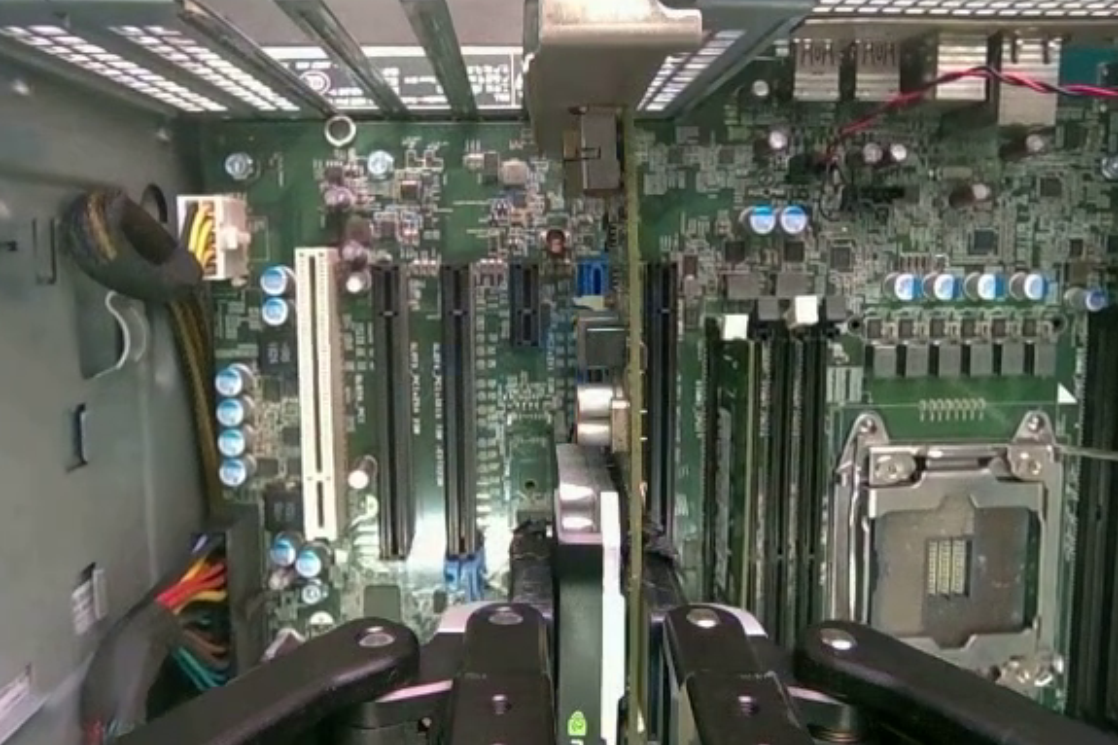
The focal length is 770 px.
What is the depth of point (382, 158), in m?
0.228
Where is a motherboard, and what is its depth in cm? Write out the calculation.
Pixel: (862, 331)
Endpoints: (216, 310), (1085, 394)
Size in the image = sqrt((1085 - 216)^2 + (394 - 310)^2) = 873 px
Physical size ≈ 27.5 cm
Distance from the camera = focal length * physical size / size in the image = 770 * 27.5 / 873 = 24.3 cm
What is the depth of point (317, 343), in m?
0.221
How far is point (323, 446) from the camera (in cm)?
22.3
